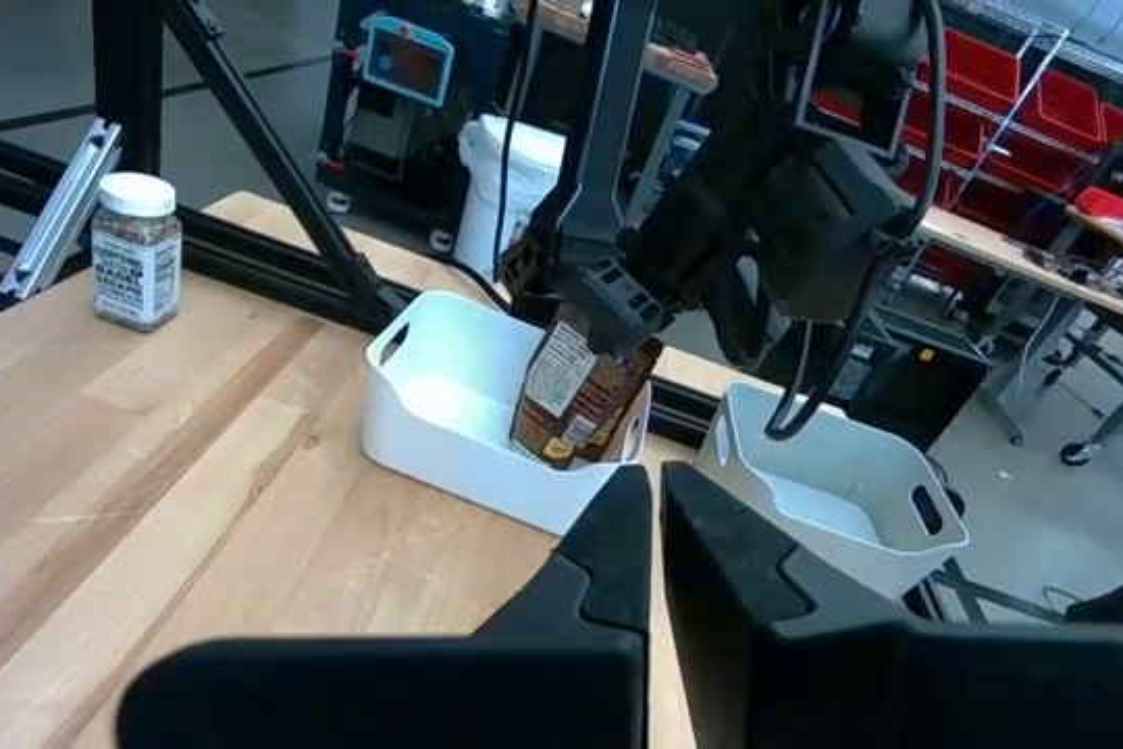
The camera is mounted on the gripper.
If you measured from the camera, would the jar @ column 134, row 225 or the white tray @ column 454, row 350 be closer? jar
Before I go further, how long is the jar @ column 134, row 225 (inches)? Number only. 4.4
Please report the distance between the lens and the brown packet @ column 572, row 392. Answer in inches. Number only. 18.0
